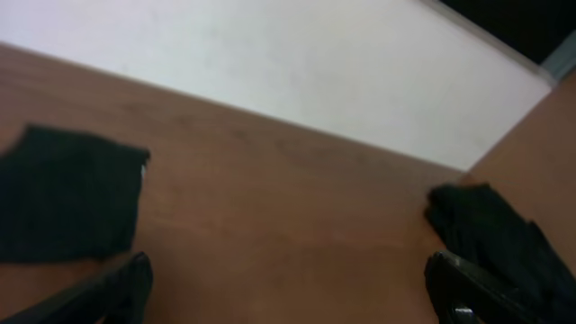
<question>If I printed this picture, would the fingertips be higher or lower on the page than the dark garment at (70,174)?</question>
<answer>lower</answer>
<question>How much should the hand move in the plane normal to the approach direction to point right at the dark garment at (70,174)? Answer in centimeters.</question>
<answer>left 26.2 cm / down 9.2 cm</answer>
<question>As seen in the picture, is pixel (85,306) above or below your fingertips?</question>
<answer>below</answer>
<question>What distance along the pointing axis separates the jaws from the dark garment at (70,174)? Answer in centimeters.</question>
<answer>23.2 cm</answer>
